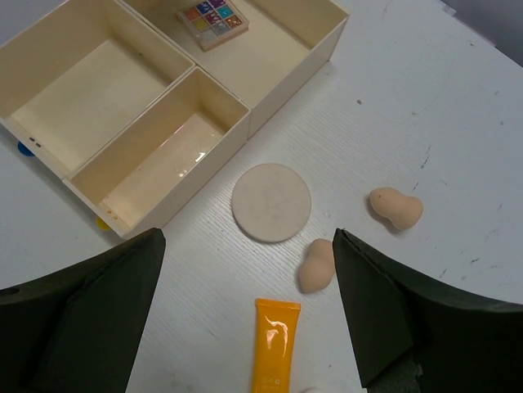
### From the spot where the gripper fingertips meet, where is the orange tube? I want three numbers in centimetres, along the camera axes x right, y down, z forward.
(2.0, 12.4, 16.4)

